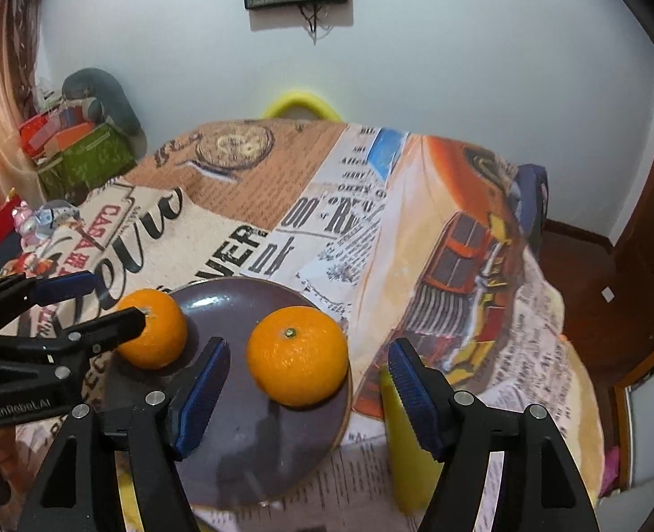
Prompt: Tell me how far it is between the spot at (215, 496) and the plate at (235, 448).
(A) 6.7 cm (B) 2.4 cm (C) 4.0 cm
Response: C

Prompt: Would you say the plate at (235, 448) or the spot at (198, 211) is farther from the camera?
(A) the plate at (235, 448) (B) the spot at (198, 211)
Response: B

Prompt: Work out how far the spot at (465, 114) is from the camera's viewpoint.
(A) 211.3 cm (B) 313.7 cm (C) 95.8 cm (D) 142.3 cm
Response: C

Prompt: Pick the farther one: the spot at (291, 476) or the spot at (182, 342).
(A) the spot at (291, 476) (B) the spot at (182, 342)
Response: B

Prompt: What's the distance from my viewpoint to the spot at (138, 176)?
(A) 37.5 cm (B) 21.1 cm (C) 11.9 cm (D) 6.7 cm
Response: A

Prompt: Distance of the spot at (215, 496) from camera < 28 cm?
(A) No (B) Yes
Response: B

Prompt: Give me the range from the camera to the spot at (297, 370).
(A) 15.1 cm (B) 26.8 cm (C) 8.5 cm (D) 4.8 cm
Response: A

